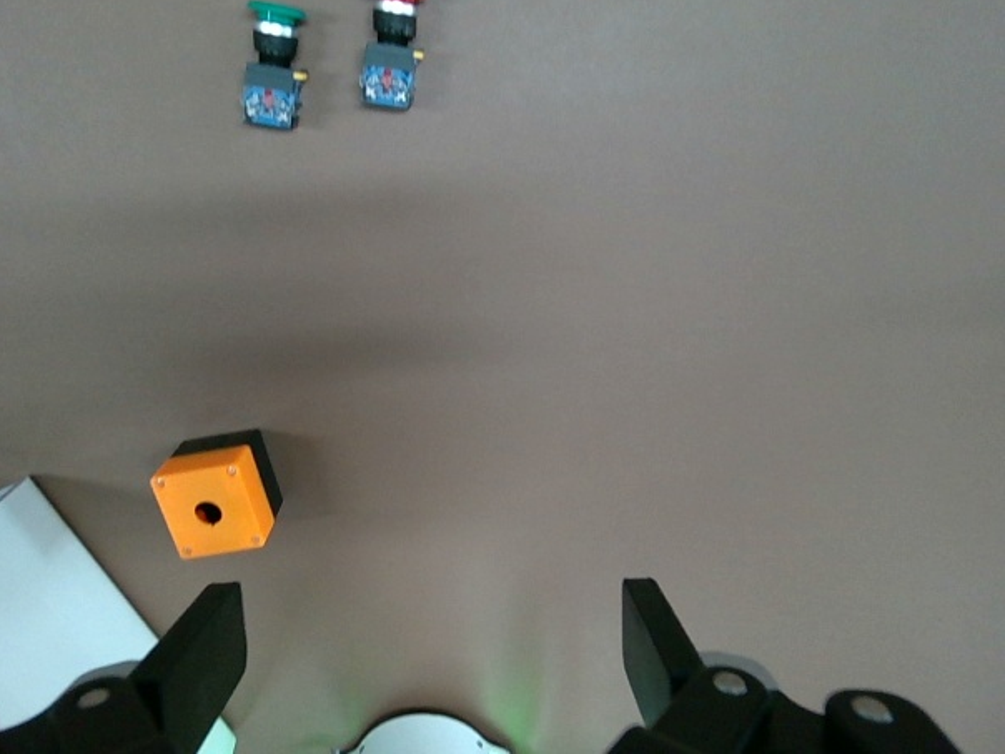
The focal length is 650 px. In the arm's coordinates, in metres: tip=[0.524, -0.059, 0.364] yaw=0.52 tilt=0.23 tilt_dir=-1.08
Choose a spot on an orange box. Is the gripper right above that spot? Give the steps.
Orange box: at (215, 488)
Spot straight below the gripper: (459, 275)
Offset right in the image ≈ -0.193 m
Offset up in the image ≈ -0.152 m
Image right, in the arm's axes = (cos(yaw), sin(yaw)) = (cos(0.52), sin(0.52)) = (0.868, 0.497)
Image up, in the arm's axes = (-sin(yaw), cos(yaw)) = (-0.497, 0.868)
Move = offset right × image right + offset up × image up = -0.193 × (0.868, 0.497) + (-0.152) × (-0.497, 0.868) = (-0.092, -0.228) m
Target = tip + move = (0.524, -0.059) + (-0.092, -0.228) = (0.432, -0.287) m
Distance to move = √((-0.092)² + (-0.228)²) = 0.246 m
Lined up (within 0.02 m)? 0.246 ≥ 0.02, so no
